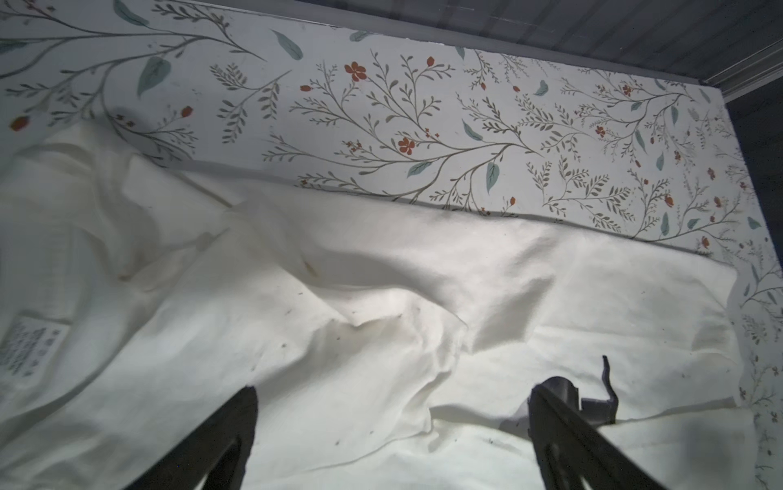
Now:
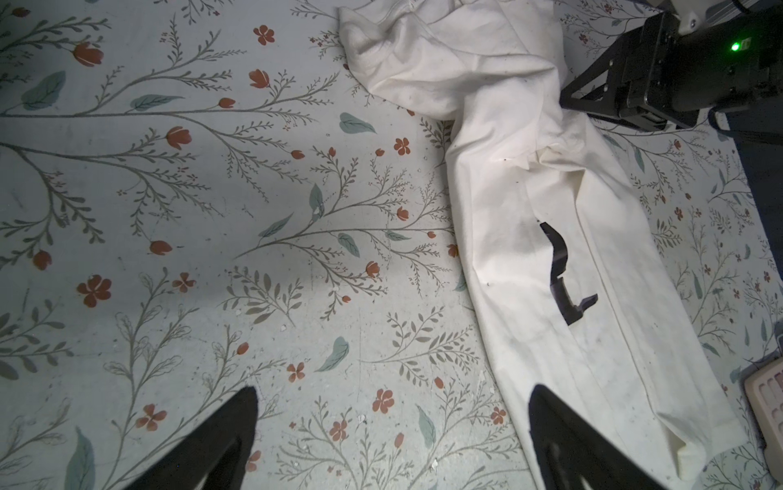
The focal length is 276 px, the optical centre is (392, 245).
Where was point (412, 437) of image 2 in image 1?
out of view
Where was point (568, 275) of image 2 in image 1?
hidden
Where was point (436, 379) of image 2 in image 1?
out of view
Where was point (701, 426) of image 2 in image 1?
out of view
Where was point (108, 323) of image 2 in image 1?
out of view
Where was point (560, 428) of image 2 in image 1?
on the gripper
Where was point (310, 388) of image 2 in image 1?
out of view
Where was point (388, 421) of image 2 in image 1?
out of view
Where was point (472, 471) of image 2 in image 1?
out of view
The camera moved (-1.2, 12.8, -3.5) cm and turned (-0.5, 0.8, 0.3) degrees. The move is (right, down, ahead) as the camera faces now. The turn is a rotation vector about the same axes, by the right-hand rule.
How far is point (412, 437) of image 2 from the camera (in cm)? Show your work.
Match in image 1: out of view, so can't triangulate
Depth by eye ~ 21.0 cm
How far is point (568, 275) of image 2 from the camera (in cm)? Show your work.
Match in image 1: hidden, so can't triangulate
Depth by eye ~ 28.6 cm
